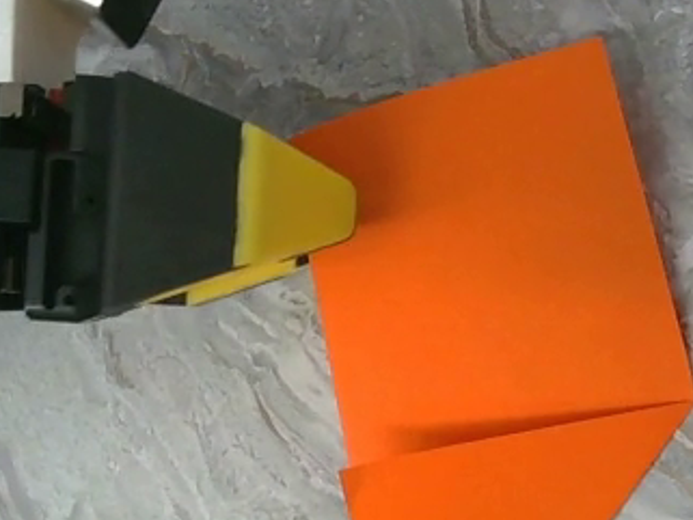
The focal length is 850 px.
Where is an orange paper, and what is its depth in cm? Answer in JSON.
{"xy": [512, 374], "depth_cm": 23.0}
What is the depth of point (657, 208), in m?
0.22
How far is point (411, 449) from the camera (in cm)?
24.5
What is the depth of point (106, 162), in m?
0.21
